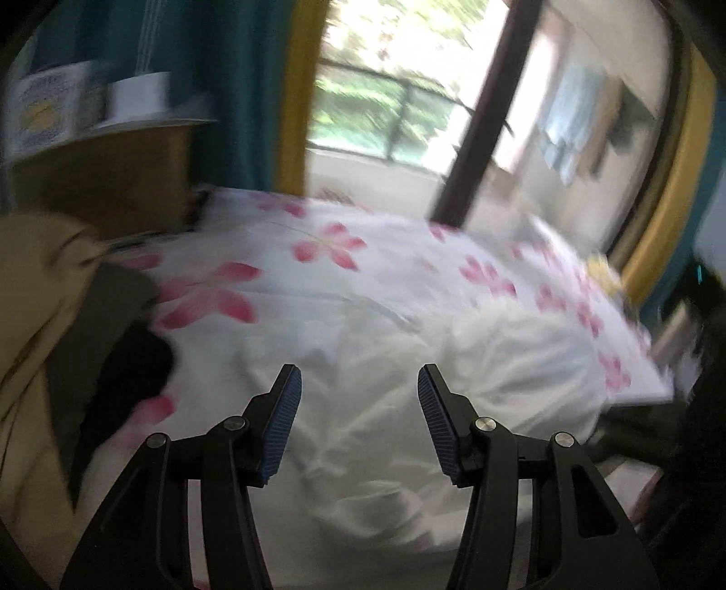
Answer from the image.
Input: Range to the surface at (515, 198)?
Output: 190.9cm
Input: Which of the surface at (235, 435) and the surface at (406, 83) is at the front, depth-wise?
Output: the surface at (235, 435)
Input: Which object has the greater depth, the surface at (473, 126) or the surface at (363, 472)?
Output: the surface at (473, 126)
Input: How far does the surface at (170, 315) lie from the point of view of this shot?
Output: 19.7cm
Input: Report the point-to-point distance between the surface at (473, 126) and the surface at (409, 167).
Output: 155.1cm
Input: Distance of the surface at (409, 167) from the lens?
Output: 184.4cm
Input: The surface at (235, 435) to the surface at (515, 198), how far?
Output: 240.5cm
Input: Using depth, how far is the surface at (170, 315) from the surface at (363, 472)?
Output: 19.2cm
